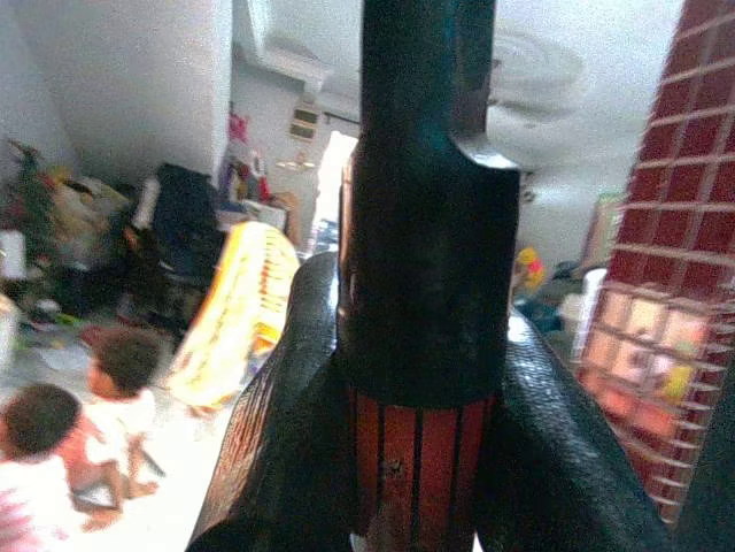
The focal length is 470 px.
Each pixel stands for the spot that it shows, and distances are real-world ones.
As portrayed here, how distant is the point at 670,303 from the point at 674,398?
0.274ft

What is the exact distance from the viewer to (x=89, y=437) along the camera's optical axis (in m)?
1.13

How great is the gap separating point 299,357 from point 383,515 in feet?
0.08

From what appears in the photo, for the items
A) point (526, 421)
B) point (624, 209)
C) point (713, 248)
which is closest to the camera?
point (526, 421)

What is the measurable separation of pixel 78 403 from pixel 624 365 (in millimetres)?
1132

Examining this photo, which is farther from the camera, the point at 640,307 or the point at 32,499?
the point at 32,499

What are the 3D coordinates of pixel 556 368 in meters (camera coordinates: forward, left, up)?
(0.061, -0.024, -0.012)

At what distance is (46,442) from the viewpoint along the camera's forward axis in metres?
0.98

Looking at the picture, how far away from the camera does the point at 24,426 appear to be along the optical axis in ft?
3.16

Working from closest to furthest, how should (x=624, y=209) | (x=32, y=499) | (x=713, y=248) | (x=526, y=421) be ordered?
(x=526, y=421), (x=713, y=248), (x=624, y=209), (x=32, y=499)

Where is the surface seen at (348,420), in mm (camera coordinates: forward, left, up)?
(61, 3, -19)

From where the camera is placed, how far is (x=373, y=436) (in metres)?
0.06

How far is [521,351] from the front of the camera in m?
0.06

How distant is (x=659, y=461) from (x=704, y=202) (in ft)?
0.75

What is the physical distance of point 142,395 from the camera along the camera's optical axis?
127.1cm

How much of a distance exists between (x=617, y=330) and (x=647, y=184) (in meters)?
0.15

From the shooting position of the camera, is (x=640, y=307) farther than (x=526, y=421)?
Yes

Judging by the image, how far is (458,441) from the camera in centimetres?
6.0

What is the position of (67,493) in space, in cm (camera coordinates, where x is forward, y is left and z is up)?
(106.2, 69.6, -50.2)

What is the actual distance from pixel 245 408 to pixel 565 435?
0.129ft

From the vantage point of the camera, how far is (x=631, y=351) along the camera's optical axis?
0.45 m

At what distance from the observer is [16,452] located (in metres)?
0.96

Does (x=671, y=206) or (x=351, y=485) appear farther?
(x=671, y=206)
